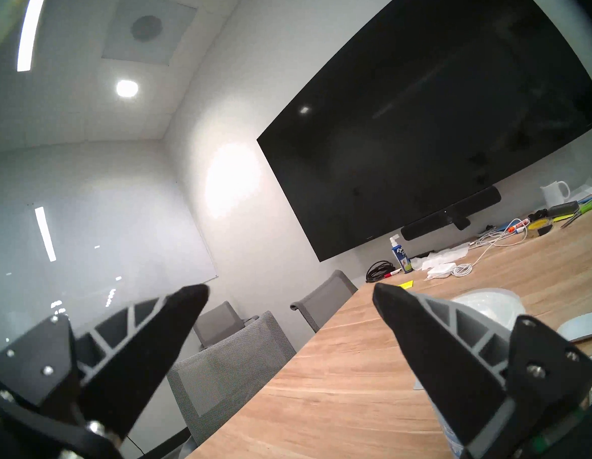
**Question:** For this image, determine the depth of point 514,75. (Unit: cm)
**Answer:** I'd say 76.2cm.

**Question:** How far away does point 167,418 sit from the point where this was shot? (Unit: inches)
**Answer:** Approximately 70.2in.

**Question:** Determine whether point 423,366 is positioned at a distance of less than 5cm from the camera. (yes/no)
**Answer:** no

